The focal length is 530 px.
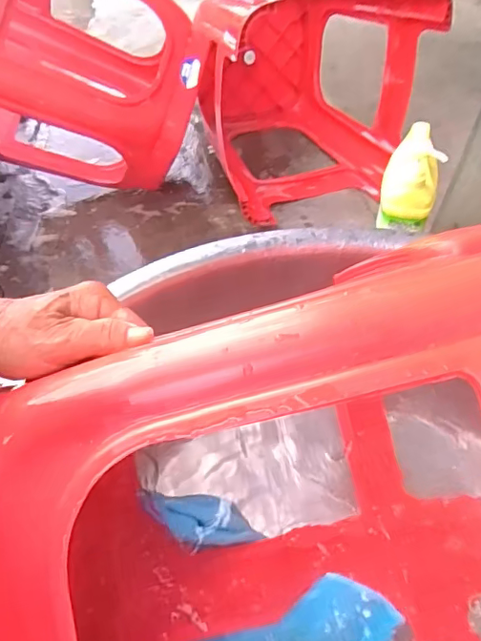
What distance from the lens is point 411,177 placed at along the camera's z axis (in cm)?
70.8

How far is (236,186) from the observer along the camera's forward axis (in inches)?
36.44

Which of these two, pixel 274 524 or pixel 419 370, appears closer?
pixel 419 370

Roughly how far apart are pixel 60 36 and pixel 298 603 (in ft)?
3.709

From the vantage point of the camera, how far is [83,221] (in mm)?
1040

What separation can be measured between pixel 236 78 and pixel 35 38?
433 mm

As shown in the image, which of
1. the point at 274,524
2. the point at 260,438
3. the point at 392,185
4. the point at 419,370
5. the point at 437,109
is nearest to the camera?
the point at 419,370

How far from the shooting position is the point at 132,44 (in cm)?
164.9

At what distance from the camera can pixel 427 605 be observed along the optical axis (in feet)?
1.570

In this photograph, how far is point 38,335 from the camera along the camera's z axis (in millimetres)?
301

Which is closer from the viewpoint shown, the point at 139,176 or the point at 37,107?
the point at 37,107

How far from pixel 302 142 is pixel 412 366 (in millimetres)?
1001

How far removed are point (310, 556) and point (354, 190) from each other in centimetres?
73.2

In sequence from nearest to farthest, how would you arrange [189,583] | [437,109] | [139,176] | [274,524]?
1. [189,583]
2. [274,524]
3. [139,176]
4. [437,109]

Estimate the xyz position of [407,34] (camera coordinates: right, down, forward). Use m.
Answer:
(0.272, -0.466, 0.890)

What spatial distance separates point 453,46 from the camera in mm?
1390

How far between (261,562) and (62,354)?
0.322 m

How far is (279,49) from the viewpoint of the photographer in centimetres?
114.2

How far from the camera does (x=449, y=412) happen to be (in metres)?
0.621

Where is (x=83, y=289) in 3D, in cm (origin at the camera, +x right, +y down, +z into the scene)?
(-9.7, -1.9, 32.4)

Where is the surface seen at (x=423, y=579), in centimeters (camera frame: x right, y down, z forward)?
(16.9, 24.0, 49.7)

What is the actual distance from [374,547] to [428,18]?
29.32 inches

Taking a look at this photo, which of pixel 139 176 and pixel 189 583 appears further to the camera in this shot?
pixel 139 176
